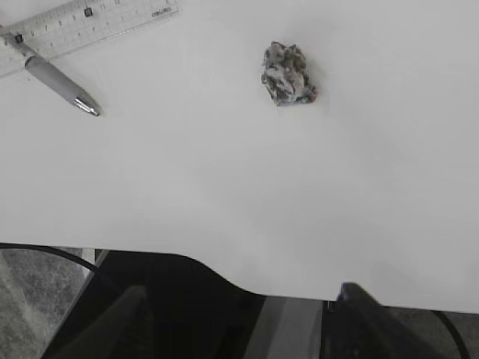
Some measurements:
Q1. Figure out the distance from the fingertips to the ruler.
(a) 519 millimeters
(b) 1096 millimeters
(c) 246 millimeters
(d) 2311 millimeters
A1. c

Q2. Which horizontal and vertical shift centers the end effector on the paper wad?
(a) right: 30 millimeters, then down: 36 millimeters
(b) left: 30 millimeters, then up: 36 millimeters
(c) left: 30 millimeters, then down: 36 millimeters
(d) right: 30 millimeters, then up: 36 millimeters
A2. d

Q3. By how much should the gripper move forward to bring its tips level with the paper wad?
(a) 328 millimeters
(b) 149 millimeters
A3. b

